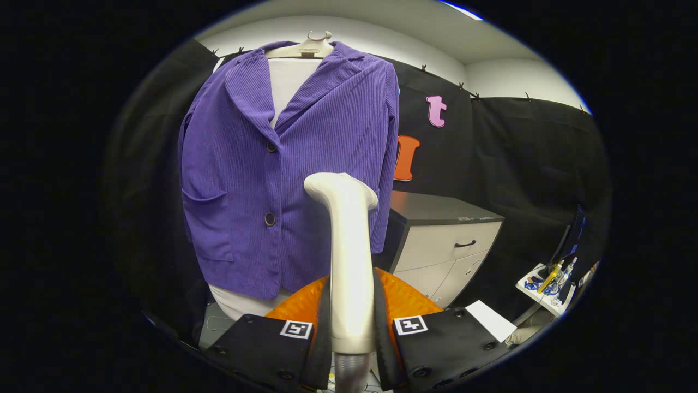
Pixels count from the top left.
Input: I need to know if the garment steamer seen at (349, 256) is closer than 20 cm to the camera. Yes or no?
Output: yes
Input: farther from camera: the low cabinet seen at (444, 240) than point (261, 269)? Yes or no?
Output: yes
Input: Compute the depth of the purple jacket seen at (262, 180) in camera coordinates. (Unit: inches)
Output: ~10.0 in
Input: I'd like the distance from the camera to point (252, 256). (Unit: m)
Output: ~0.268 m
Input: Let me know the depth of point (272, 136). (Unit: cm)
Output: ~22.8 cm
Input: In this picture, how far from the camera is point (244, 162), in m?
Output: ~0.241 m
